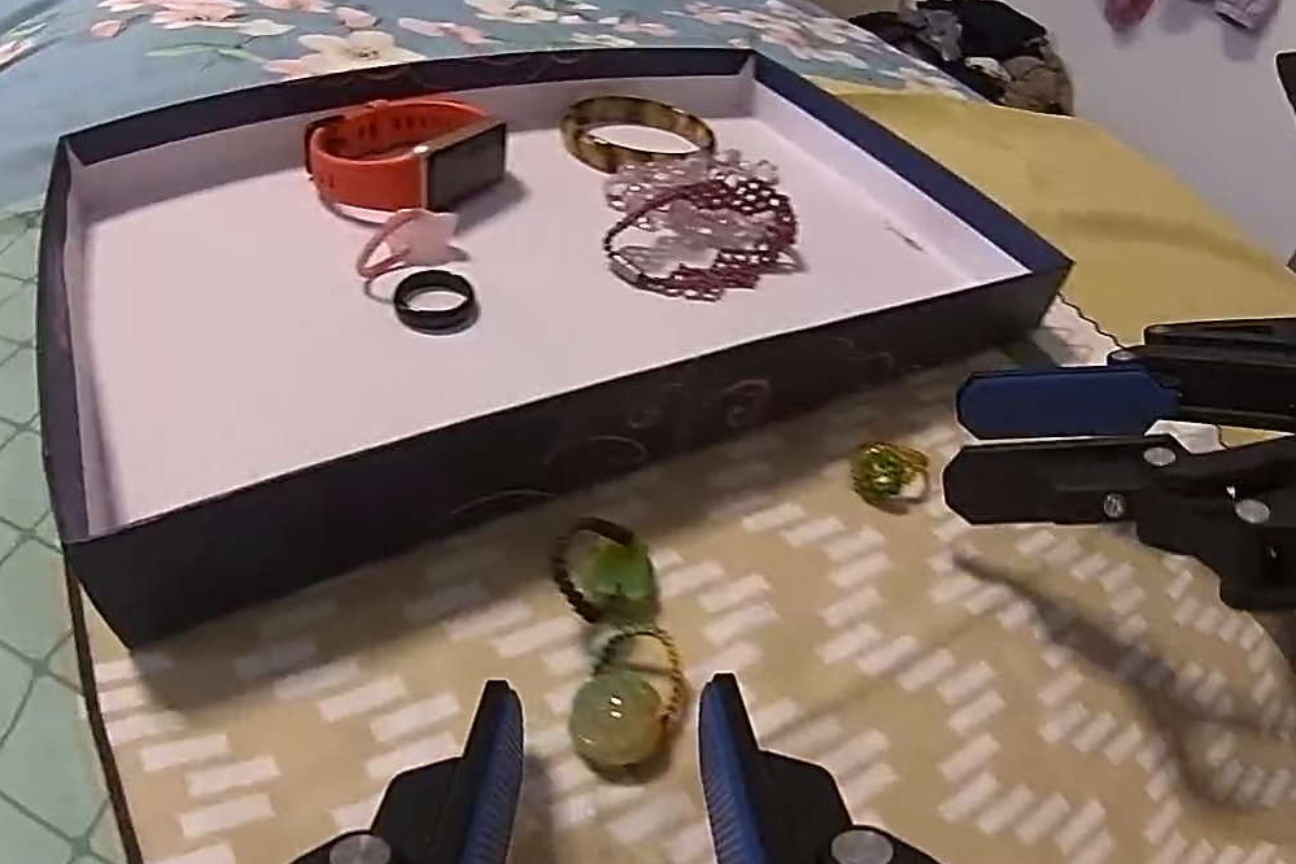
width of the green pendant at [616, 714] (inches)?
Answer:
0.6in
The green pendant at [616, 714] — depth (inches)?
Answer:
5.3in
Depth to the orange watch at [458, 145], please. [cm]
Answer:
22.2cm
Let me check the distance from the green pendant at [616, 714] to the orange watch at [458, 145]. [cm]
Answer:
17.5cm
